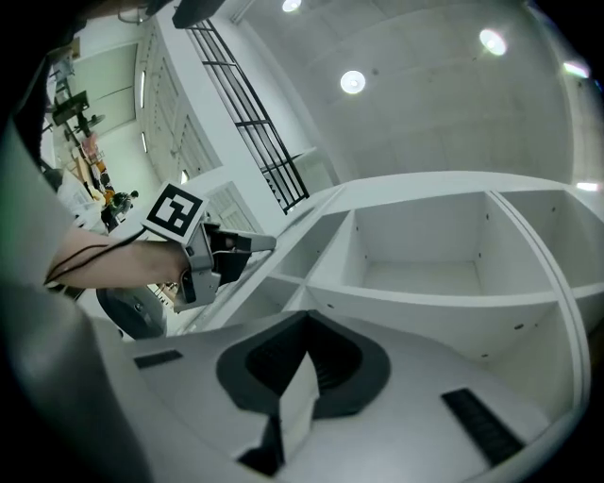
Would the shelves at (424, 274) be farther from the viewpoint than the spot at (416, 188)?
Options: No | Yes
No
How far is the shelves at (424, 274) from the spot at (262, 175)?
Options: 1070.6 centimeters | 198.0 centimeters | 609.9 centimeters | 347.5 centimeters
198.0 centimeters
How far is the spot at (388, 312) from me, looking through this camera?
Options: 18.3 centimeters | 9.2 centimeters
18.3 centimeters
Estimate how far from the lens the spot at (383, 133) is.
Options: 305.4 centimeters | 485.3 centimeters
305.4 centimeters
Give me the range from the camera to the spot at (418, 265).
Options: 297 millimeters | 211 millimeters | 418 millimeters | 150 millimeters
418 millimeters
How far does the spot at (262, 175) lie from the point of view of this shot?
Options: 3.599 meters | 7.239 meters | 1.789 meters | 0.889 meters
1.789 meters
